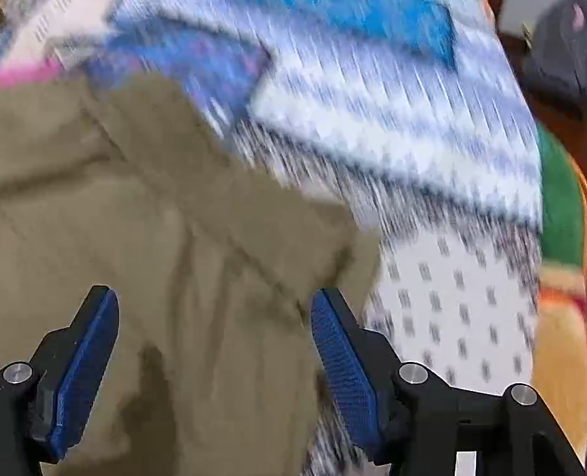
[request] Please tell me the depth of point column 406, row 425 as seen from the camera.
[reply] 7.1 centimetres.
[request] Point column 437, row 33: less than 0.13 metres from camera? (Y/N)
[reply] N.
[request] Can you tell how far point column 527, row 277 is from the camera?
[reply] 24.2 centimetres.
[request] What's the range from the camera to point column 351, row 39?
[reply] 30.9 centimetres.
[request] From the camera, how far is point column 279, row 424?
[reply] 16.6 centimetres.
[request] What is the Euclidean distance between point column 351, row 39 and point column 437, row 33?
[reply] 9.6 centimetres.
